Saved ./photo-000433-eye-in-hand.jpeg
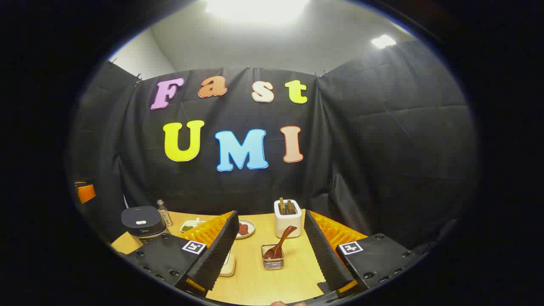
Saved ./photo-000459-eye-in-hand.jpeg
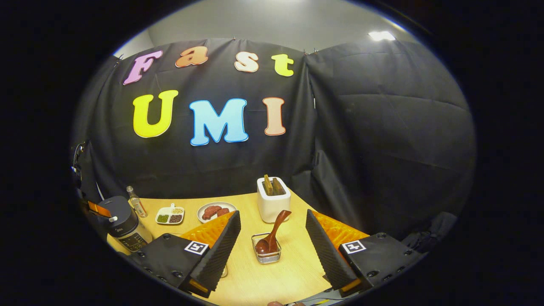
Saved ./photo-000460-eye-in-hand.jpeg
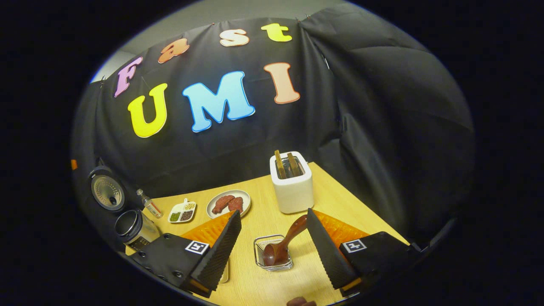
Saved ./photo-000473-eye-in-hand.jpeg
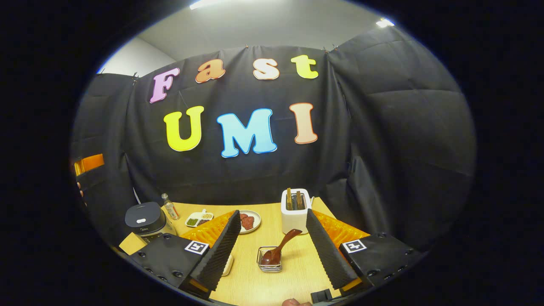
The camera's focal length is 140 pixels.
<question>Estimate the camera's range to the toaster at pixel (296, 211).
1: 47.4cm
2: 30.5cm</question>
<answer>1</answer>
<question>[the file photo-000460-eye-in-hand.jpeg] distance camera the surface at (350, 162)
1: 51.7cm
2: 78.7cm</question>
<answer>2</answer>
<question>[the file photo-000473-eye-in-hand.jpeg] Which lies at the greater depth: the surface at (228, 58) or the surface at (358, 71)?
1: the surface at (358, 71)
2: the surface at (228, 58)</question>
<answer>2</answer>
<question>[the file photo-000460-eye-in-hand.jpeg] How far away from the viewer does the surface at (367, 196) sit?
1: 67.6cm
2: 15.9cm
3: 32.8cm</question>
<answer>1</answer>
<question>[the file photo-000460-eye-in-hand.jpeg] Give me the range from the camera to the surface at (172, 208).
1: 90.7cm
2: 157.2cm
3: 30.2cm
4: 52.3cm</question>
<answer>4</answer>
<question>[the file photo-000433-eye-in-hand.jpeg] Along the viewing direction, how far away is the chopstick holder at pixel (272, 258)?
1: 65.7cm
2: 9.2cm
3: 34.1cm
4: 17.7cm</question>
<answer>3</answer>
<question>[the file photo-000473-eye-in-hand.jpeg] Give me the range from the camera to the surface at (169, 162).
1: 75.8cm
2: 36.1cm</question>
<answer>1</answer>
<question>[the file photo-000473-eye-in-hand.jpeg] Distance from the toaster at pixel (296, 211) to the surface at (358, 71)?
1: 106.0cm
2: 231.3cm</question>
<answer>1</answer>
